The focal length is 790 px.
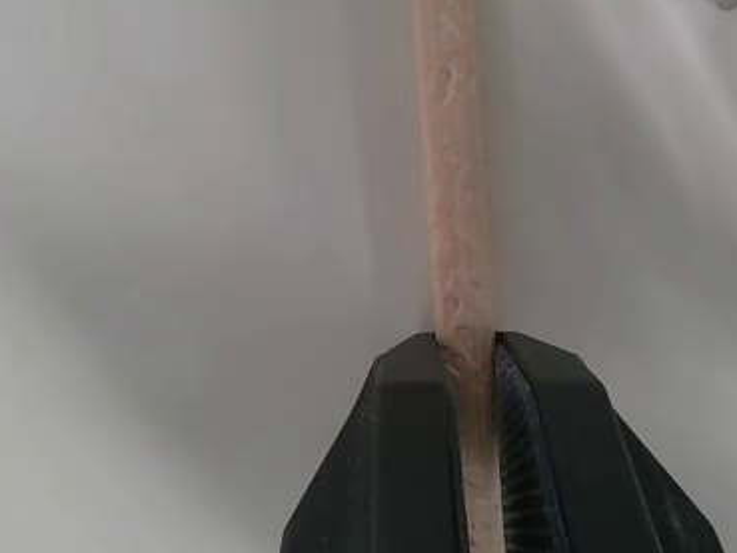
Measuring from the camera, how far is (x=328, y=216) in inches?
3.85

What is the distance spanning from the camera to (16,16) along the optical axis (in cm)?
9.5

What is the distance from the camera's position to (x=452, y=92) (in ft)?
0.32

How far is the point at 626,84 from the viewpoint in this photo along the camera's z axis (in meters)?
0.10

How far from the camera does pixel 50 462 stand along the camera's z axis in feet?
0.32

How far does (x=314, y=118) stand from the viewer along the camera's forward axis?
0.10 m

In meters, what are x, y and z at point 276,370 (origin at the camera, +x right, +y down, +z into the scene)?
(-0.011, 0.012, 0.098)

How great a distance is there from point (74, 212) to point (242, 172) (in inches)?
0.81

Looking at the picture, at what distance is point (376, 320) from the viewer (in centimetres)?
9.9

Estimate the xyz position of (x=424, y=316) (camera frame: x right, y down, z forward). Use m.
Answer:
(0.007, 0.005, 0.100)

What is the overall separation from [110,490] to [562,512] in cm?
5.9

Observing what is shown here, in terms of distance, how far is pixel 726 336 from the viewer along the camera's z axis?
0.10 m

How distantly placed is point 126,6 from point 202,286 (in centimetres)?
3.4

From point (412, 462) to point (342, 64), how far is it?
51mm

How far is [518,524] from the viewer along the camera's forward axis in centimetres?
7.6

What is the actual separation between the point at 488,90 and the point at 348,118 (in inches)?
0.70

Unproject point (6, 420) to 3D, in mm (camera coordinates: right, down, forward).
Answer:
(-44, 18, 97)
